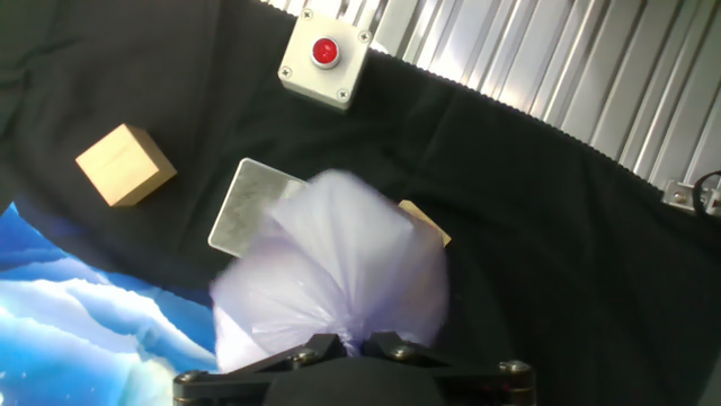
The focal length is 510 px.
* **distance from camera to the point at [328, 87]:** 49.6 centimeters.
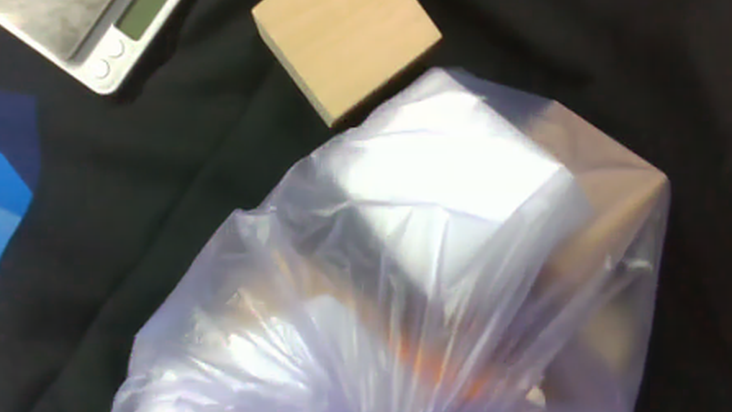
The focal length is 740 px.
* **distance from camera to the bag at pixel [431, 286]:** 23.3 centimeters.
